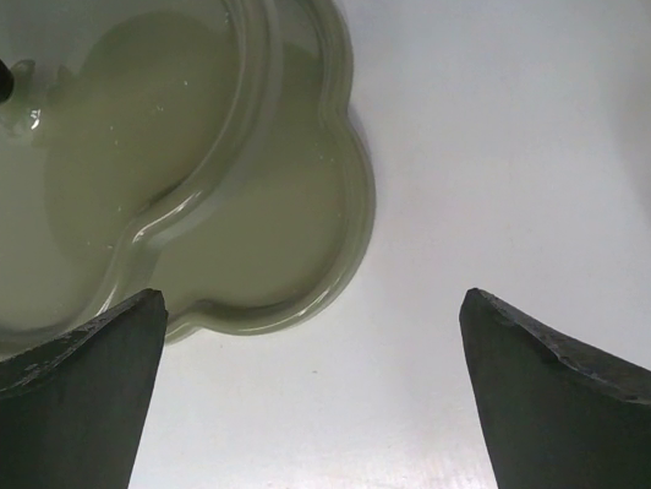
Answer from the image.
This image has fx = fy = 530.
Q: Range to pixel (98,184)? Use a full sentence.
A: Relative to the camera, pixel (98,184) sits at a depth of 21.8 centimetres.
Q: Which has the larger depth value, pixel (45,288) or pixel (353,96)? Use a full sentence.
A: For pixel (45,288) versus pixel (353,96), the deeper object is pixel (353,96).
Q: Can you estimate how far pixel (89,60) is from pixel (56,433)? Use a full sentence.
A: The distance from pixel (56,433) to pixel (89,60) is 18.3 centimetres.
Q: what's the real distance pixel (530,456) to pixel (250,146)
Tell me briefly.
A: Straight-line distance, pixel (530,456) to pixel (250,146): 13.5 centimetres.
